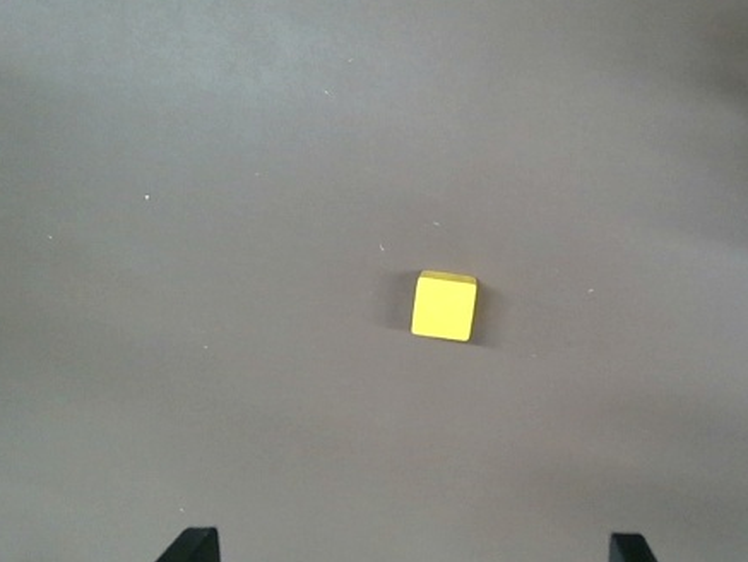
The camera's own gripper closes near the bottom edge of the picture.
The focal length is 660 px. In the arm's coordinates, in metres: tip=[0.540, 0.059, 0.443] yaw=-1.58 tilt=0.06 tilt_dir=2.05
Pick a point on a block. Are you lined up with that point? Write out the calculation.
Block: at (444, 307)
Where the gripper would land: (474, 309)
Error right in the image ≈ -0.025 m
Error up in the image ≈ 0.002 m
Image right, in the arm's axes = (cos(yaw), sin(yaw)) = (cos(-1.58), sin(-1.58)) = (-0.009, -1.000)
Image up, in the arm's axes = (-sin(yaw), cos(yaw)) = (1.000, -0.009)
Move = error right × image right + error up × image up = -0.025 × (-0.009, -1.000) + 0.002 × (1.000, -0.009) = (0.002, 0.025) m
New position = tip + move = (0.540, 0.059) + (0.002, 0.025) = (0.542, 0.084) m
Distance to move = √(0.002² + 0.025²) = 0.025 m
Lined up (within 0.02 m)? 0.025 ≥ 0.02, so no
